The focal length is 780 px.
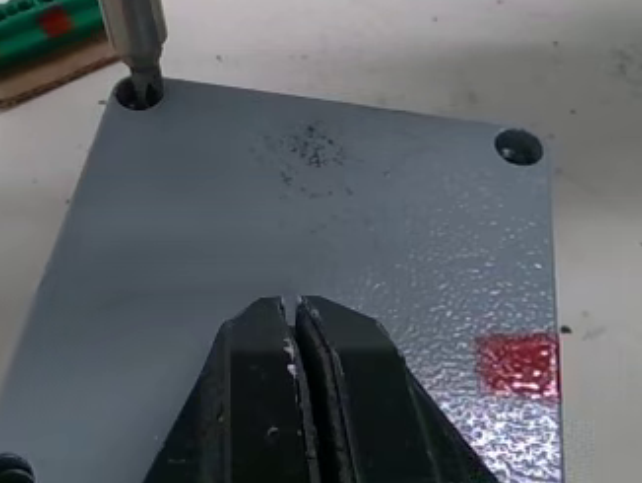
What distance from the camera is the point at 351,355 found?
0.286 ft

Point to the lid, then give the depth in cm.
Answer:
[335, 243], 11.2 cm

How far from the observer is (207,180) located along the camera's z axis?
0.120m

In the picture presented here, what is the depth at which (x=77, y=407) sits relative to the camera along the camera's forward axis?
0.097 m

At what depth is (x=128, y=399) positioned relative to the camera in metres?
0.098

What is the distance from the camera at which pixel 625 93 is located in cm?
22.2

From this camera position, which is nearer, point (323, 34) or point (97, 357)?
point (97, 357)

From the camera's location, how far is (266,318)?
0.097 m

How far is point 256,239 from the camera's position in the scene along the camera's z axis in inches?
4.42

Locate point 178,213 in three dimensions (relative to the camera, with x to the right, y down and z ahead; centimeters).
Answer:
(-2.2, -0.4, 11.6)

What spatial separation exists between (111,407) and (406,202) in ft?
0.174

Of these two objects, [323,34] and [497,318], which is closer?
[497,318]

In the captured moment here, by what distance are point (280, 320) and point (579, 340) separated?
0.324ft

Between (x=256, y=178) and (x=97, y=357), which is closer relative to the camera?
(x=97, y=357)

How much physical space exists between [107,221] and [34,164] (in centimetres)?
8.8

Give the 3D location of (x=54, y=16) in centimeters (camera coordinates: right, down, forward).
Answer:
(-7.0, -5.9, 19.7)

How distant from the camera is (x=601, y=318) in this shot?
0.179 m

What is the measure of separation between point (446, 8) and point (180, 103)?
0.131 metres
